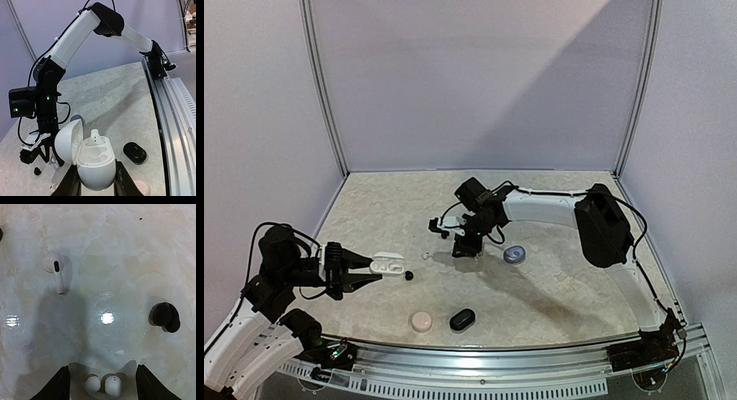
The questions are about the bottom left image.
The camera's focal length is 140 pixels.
1. in my own camera frame should I move up or down so I'm pointing straight at the black bud at <165, 317>
Reply in plain English.
The gripper, to aim squarely at the black bud at <165, 317>, must move in the image up.
2. Tell me the gap between the fingertips and the white stemmed earbud at <56, 271>. Use m. Reply in plain English.
The distance from the fingertips to the white stemmed earbud at <56, 271> is 0.080 m.
3. If you want to line up with the black bud at <165, 317>, is it a left or a right move? Reply in plain English.
In this image, the black bud at <165, 317> sits on the gripper's right.
